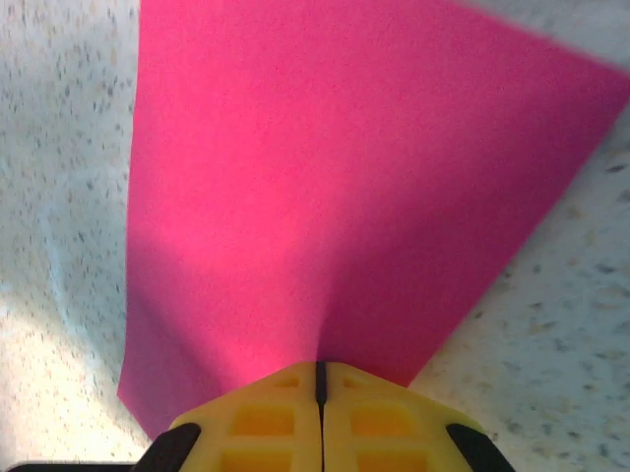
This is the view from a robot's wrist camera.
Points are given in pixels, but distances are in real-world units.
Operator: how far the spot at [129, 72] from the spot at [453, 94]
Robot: Around 10.2 centimeters.
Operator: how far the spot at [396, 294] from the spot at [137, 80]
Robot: Around 10.1 centimeters.
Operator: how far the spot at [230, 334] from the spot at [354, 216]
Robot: Around 5.7 centimeters.
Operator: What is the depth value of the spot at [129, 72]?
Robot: Depth: 12.0 centimeters.
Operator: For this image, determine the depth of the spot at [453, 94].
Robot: About 6.6 centimeters from the camera.
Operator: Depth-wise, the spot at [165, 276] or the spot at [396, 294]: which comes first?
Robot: The spot at [396, 294], it seems.
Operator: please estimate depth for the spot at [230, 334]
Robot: Around 11.4 centimeters.
